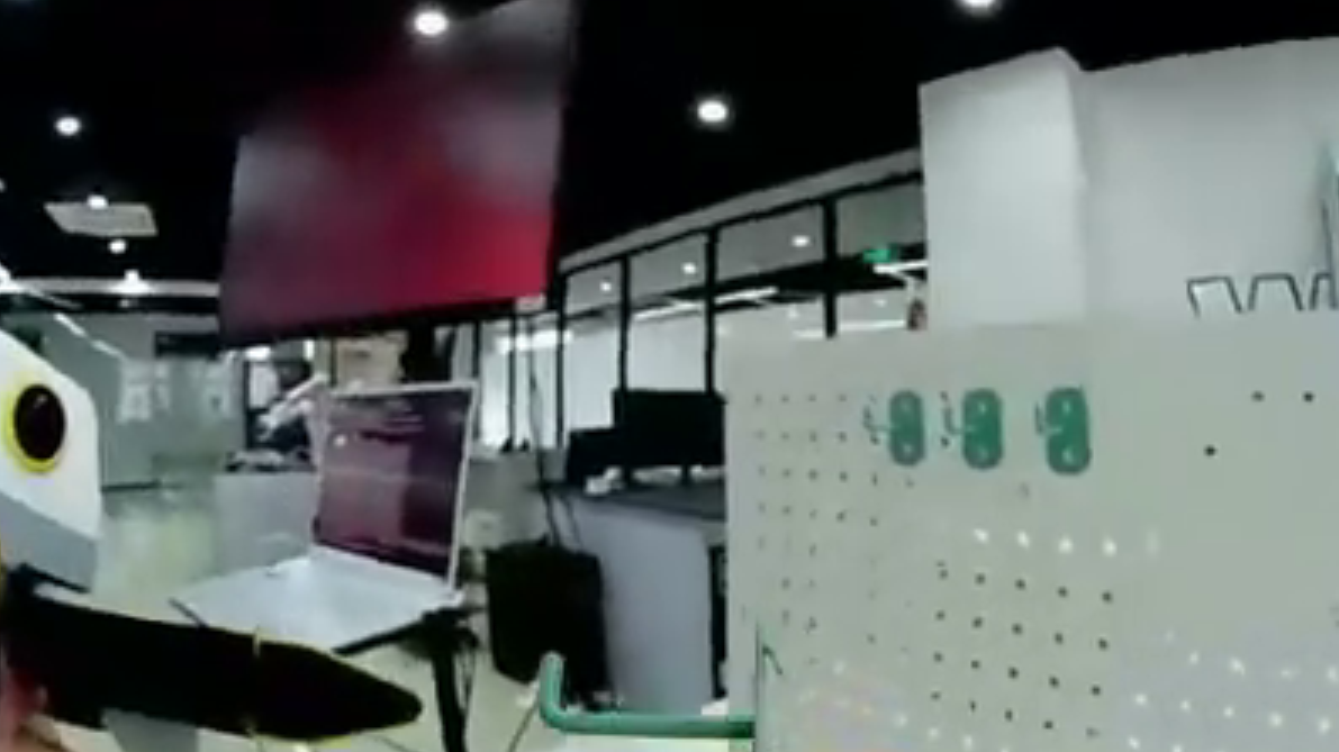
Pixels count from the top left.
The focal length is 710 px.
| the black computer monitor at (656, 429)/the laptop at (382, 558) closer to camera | The laptop |
